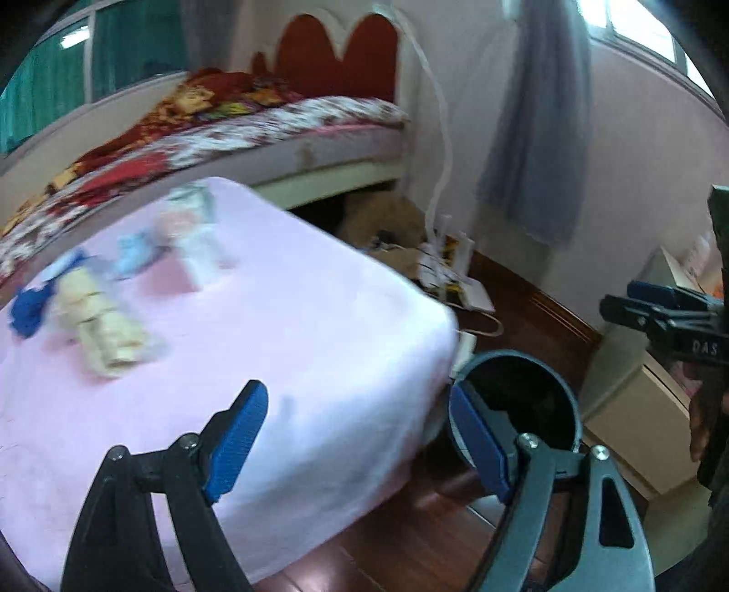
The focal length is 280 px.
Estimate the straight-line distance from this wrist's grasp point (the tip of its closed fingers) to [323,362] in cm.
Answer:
5.0

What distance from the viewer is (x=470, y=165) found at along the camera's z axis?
0.82 meters

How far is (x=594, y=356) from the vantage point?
644 mm

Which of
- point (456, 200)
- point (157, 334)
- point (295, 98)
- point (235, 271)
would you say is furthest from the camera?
point (295, 98)

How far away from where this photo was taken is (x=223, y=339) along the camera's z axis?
18.7 centimetres

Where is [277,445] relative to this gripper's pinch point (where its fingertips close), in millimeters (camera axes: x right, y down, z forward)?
(-45, 42, 10)

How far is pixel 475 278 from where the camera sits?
1.00 meters

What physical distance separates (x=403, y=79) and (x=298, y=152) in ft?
1.71

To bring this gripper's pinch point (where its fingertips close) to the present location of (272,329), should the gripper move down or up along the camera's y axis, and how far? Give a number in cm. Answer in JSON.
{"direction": "up", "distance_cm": 2.1}

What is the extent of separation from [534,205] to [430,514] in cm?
74.9

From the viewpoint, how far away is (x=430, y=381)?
9.10 inches

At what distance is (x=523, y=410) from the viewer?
46.5 cm

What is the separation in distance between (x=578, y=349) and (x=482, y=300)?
416mm

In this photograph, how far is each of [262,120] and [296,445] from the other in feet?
2.47

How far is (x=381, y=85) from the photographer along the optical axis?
80.4 centimetres

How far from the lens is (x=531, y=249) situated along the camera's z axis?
794mm

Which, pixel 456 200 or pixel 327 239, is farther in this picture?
pixel 456 200

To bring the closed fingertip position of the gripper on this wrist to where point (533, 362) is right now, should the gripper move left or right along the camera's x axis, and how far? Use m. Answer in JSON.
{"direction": "right", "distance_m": 0.312}

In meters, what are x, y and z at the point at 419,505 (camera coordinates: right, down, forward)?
(0.125, 0.392, 0.449)

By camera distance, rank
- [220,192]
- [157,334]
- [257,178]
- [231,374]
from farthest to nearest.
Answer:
[257,178], [220,192], [157,334], [231,374]

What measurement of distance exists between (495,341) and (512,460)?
0.80 metres

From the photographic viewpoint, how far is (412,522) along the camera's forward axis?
42.4 centimetres

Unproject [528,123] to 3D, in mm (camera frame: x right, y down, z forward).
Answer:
(421, -460, 472)

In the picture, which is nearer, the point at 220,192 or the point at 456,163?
the point at 220,192

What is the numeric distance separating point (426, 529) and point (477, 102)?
3.812 ft

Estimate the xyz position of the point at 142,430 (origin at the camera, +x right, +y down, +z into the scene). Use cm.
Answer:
(-14.1, 7.9, 13.0)

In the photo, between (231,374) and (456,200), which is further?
(456,200)
